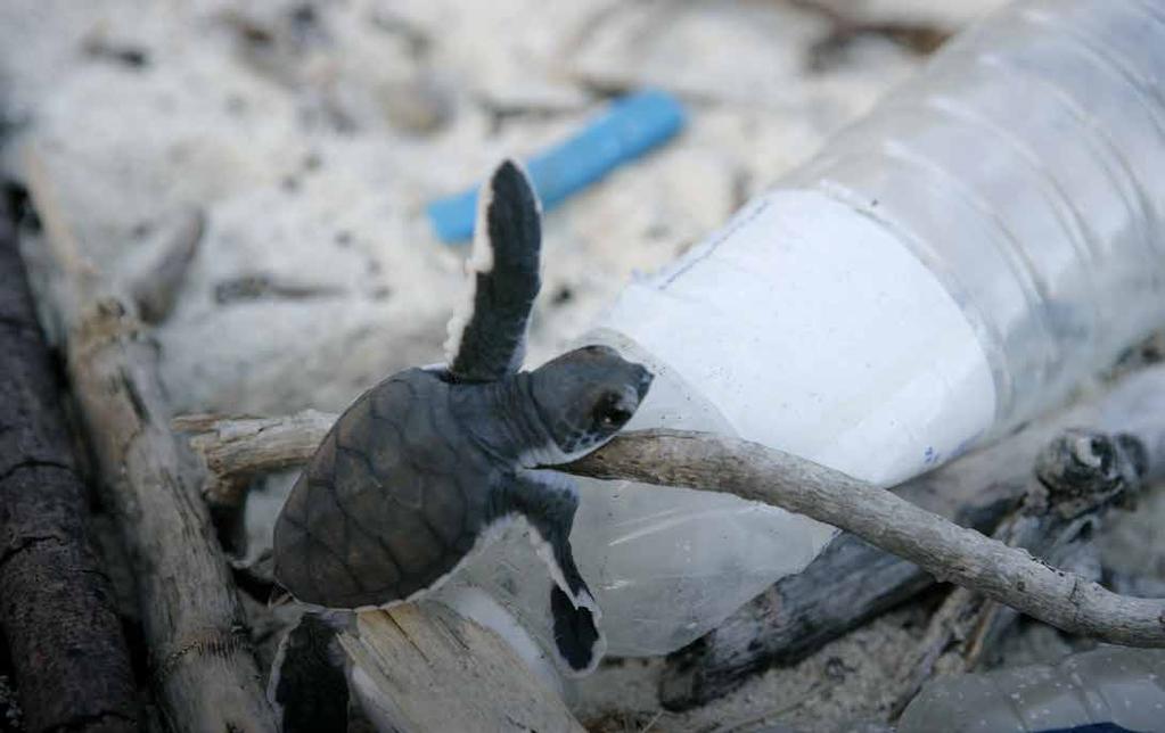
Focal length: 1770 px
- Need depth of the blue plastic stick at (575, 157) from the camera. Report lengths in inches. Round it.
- Approximately 18 in.
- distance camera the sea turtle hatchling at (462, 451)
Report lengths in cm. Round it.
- Approximately 29 cm.
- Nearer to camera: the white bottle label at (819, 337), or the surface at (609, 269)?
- The white bottle label at (819, 337).
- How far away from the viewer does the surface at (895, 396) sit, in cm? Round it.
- Approximately 33 cm.
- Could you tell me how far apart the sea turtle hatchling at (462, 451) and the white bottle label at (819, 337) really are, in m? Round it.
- Approximately 0.08 m.
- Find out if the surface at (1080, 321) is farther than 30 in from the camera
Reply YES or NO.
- NO.
